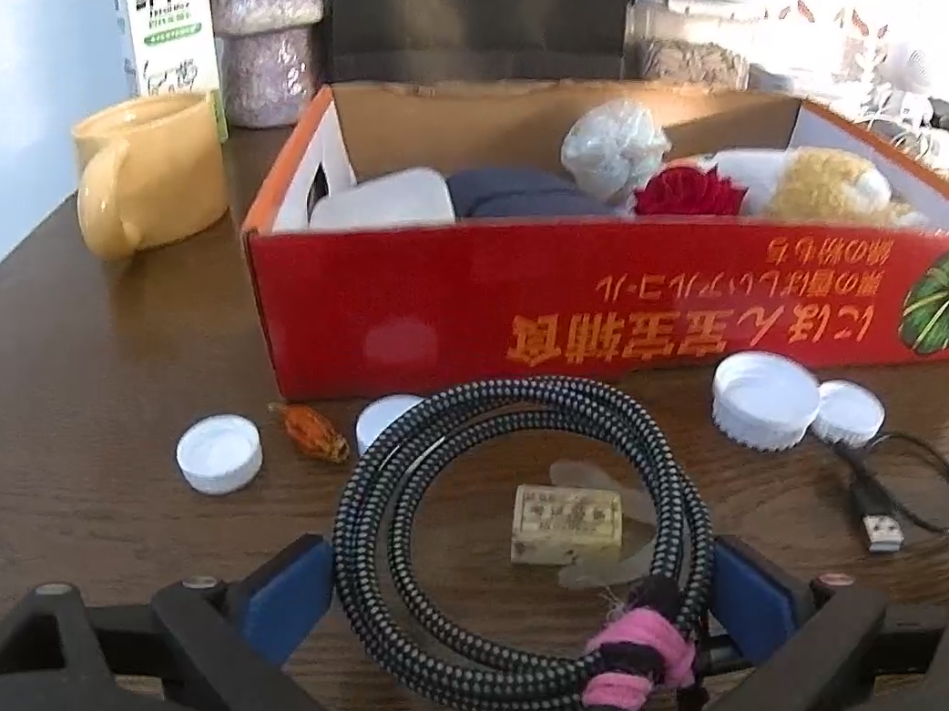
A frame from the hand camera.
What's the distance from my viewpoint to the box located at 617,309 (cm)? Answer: 24.0
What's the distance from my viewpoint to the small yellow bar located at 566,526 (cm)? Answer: 19.0
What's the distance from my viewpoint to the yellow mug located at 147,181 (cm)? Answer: 33.5
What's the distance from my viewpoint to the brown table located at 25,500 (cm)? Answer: 20.0
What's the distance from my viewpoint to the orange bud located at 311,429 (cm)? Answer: 22.4
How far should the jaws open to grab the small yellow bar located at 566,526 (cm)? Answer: 3.2
